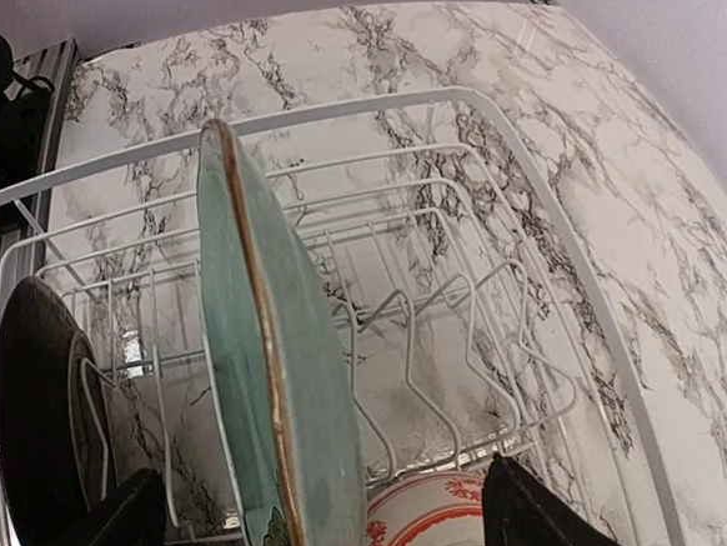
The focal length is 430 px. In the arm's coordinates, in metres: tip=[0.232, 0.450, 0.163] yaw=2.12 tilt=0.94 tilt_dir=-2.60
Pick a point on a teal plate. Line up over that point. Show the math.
Teal plate: pixel (290, 391)
Going straight down, the gripper lands at: (322, 494)
Error right in the picture ≈ -0.005 m
Error up in the picture ≈ 0.016 m
Picture right, in the arm's axes = (cos(yaw), sin(yaw)) = (cos(2.12), sin(2.12)) = (-0.522, 0.853)
Picture up, in the arm's axes = (-sin(yaw), cos(yaw)) = (-0.853, -0.522)
Move = error right * picture right + error up * picture up = -0.005 * (-0.522, 0.853) + 0.016 * (-0.853, -0.522) = (-0.011, -0.013) m
Target = tip + move = (0.232, 0.450) + (-0.011, -0.013) = (0.221, 0.437) m
Length of the move = sqrt((-0.011)^2 + (-0.013)^2) = 0.017 m
Lined up already (within 0.02 m)? 0.017 < 0.02, so yes
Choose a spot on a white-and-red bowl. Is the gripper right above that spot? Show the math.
White-and-red bowl: pixel (427, 530)
Going straight down, the gripper lands at: (322, 494)
Error right in the picture ≈ 0.047 m
Error up in the picture ≈ -0.021 m
Picture right, in the arm's axes = (cos(yaw), sin(yaw)) = (cos(2.12), sin(2.12)) = (-0.522, 0.853)
Picture up, in the arm's axes = (-sin(yaw), cos(yaw)) = (-0.853, -0.522)
Move = error right * picture right + error up * picture up = 0.047 * (-0.522, 0.853) + (-0.021) * (-0.853, -0.522) = (-0.007, 0.051) m
Target = tip + move = (0.232, 0.450) + (-0.007, 0.051) = (0.225, 0.501) m
Length of the move = sqrt((-0.007)^2 + 0.051^2) = 0.051 m
Lined up (within 0.02 m)? 0.051 >= 0.02, so no
